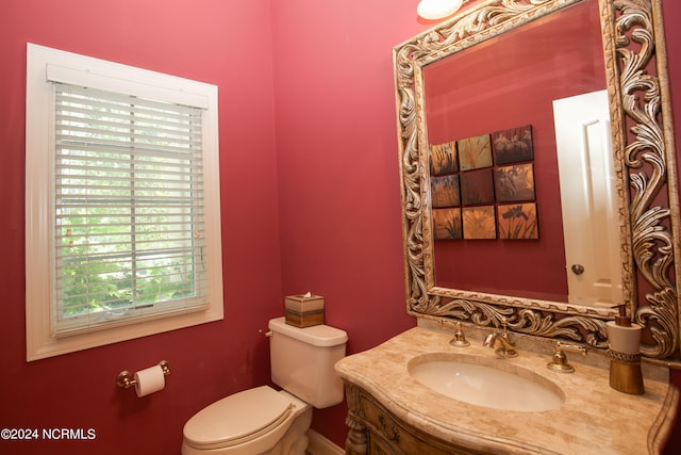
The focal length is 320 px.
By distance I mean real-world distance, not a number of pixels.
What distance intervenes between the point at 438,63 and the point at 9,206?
179cm

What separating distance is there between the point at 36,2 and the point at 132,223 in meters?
0.99

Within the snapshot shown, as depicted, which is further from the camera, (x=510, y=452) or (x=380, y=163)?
(x=380, y=163)

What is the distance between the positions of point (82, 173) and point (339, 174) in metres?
1.17

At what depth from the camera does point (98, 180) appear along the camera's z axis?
146 cm

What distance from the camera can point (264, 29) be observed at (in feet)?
6.72

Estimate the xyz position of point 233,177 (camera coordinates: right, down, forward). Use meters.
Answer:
(-0.62, -0.29, 1.88)

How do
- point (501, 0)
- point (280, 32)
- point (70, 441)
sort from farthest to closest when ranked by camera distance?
point (280, 32) > point (70, 441) > point (501, 0)

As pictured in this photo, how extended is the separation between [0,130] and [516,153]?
1949 millimetres

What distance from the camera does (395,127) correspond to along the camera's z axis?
54.4 inches

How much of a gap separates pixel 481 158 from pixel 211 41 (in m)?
1.62

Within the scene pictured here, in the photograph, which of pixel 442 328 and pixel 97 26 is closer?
pixel 442 328

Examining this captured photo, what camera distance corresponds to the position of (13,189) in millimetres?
1298

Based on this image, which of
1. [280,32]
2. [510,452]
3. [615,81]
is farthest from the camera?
[280,32]

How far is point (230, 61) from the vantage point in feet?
6.20

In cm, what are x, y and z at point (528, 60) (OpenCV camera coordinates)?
(60, -53, 102)

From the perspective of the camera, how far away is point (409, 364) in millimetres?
966

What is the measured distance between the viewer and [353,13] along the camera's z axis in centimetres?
155

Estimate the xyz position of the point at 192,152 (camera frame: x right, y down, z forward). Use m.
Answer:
(-0.80, -0.40, 1.73)

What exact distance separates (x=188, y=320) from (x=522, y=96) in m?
1.77

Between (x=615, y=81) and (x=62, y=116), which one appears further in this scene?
(x=62, y=116)

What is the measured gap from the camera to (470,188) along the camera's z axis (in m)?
1.16

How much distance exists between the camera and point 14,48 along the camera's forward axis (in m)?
1.31
